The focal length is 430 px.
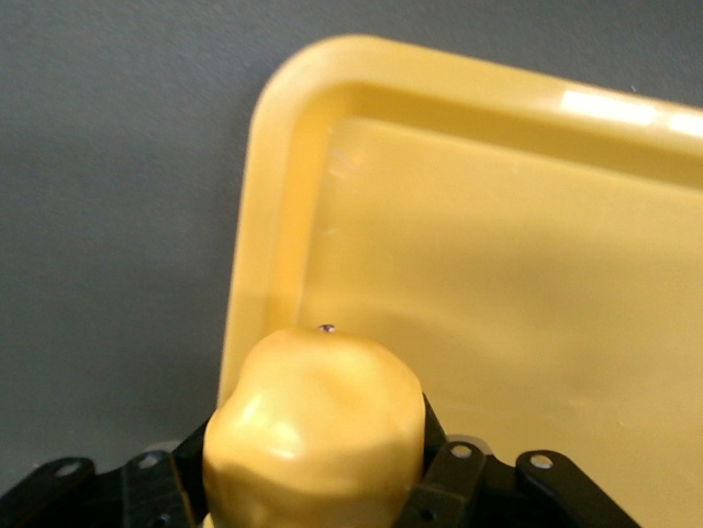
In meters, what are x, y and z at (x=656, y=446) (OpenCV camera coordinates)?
(0.149, 0.087, 0.208)

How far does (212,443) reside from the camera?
0.119m

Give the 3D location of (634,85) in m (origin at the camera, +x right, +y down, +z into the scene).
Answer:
(0.111, -0.073, 0.168)

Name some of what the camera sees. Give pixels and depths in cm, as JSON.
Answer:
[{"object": "potato", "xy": [314, 430], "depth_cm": 10.9}]

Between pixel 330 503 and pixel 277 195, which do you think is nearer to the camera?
pixel 330 503

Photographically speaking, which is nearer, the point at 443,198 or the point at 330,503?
the point at 330,503

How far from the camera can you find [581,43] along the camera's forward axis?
16.4cm

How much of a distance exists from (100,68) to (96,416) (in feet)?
0.541

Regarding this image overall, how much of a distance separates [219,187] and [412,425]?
12.5 centimetres

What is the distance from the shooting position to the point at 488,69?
145 millimetres

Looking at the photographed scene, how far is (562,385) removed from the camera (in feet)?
0.657

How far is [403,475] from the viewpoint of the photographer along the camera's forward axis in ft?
0.367

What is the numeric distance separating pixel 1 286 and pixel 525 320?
24.2 centimetres

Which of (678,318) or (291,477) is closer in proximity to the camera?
(291,477)

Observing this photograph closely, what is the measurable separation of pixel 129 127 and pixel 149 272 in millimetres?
63

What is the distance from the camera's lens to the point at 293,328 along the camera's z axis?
13.7 cm

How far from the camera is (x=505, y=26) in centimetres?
16.3

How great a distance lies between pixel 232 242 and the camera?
0.617 ft
